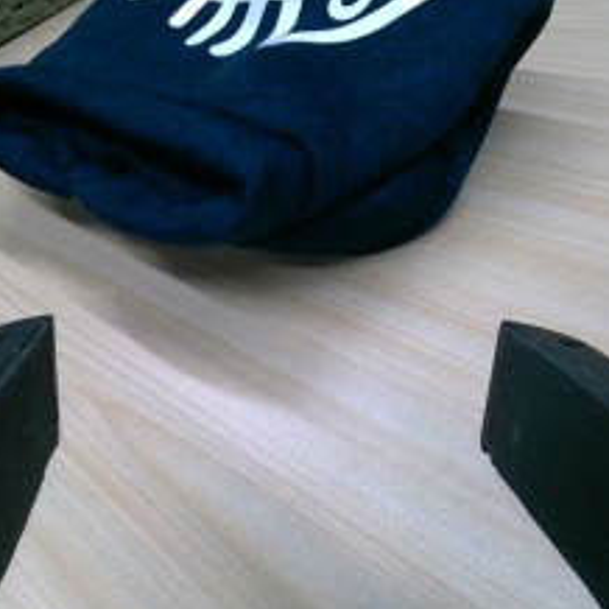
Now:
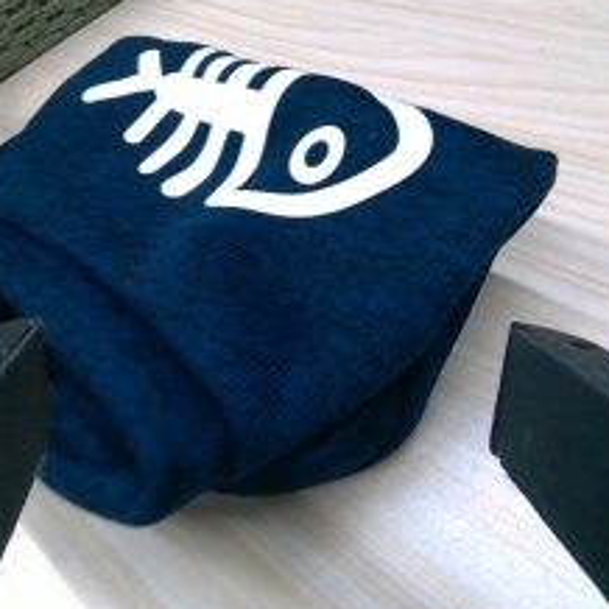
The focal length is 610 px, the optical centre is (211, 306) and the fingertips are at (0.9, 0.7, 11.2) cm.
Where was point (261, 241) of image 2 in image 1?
[312, 56]
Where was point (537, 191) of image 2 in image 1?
out of view
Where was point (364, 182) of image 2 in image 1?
[397, 5]
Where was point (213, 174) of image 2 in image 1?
[257, 34]
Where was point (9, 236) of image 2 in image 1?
[80, 76]
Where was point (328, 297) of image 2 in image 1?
[375, 85]
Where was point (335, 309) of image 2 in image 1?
[383, 90]
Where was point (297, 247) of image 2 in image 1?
[343, 58]
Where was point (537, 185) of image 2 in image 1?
out of view
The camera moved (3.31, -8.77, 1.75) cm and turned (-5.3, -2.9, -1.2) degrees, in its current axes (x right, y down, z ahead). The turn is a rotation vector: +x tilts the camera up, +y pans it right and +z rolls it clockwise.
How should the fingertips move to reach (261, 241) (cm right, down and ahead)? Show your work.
In image 1: (312, 56)
Lens distortion: small
Corrected for the turn = (312, 56) rotated by (5.3, 2.9, 1.2) degrees = (355, -13)
Parallax in y = -13 − 241 = -254 px
Pixels from centre = -13 − 306 = -319 px
Depth = (focal length × move down − pixels from centre × move ahead) ÷ parallax = (610 × (-8.77) − (-319) × 1.75) ÷ (-254) = (-5349.7 − (-558.25)) ÷ (-254) = -4791.45 ÷ (-254) = 18.9 cm
Right of the camera = (x − centre x) × depth ÷ focal length = (261 − 211) × 18.9 ÷ 610 = 1.5 cm
Down from the camera = (y − centre y) × depth ÷ focal length = (241 − 306) × 18.9 ÷ 610 = -2.0 cm
From the fingertips = (right, down, depth) − fingertips = (1.5, -2.0, 18.9) − (0.9, 0.7, 11.2) = (0.6, -2.7, 7.7) cm
Is that point where the fingertips would close? no
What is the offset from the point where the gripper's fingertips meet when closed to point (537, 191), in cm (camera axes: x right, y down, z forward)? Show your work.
In image 1: out of view, so can't triangulate
Depth by eye ≈ 16.3 cm
Right of the camera = (x − centre x) × depth ÷ focal length = (537 − 211) × 16.3 ÷ 610 = 8.7 cm
Down from the camera = (y − centre y) × depth ÷ focal length = (191 − 306) × 16.3 ÷ 610 = -3.1 cm
From the fingertips = (right, down, depth) − fingertips = (8.7, -3.1, 16.3) − (0.9, 0.7, 11.2) = (7.8, -3.8, 5.1) cm
Is that point where the fingertips would close? no
